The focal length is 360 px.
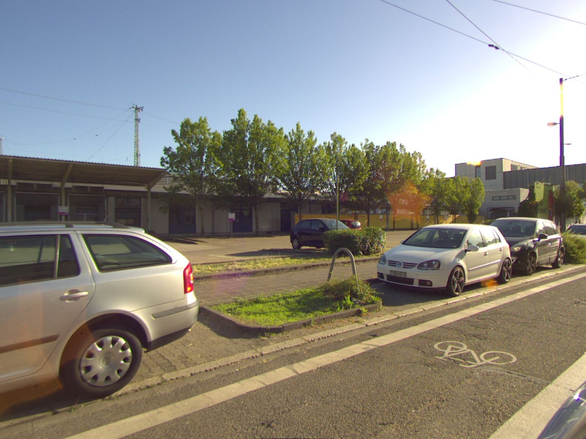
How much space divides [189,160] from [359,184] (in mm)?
17786

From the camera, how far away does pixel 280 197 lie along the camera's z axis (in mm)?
35382

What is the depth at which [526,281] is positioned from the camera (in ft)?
30.7

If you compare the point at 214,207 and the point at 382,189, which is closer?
the point at 214,207

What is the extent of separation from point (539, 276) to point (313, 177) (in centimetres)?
2685

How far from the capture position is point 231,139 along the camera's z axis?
29338mm

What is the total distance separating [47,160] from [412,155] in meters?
35.4

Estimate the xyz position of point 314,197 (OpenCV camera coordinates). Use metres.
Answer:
(2.31, -2.34, 38.98)

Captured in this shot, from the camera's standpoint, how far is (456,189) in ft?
176

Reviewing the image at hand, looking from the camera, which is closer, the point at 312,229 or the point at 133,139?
the point at 312,229

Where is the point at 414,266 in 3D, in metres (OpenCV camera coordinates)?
(2.50, 0.92, 7.51)

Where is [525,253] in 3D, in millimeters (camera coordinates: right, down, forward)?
(6490, 915, 10232)

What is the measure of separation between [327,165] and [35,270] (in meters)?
30.0

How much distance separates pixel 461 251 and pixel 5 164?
26008 millimetres

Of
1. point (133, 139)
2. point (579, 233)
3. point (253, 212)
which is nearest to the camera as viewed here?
point (579, 233)

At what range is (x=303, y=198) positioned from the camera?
40497 mm

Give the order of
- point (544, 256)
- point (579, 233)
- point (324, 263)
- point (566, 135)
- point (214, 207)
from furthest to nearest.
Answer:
point (214, 207) > point (566, 135) > point (579, 233) > point (544, 256) > point (324, 263)

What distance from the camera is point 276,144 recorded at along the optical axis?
96.4 feet

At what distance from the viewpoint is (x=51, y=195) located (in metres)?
25.1

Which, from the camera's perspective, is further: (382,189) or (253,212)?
(382,189)

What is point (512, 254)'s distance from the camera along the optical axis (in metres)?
9.33

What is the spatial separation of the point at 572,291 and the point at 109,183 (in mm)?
29506

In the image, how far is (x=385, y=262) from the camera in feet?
26.6
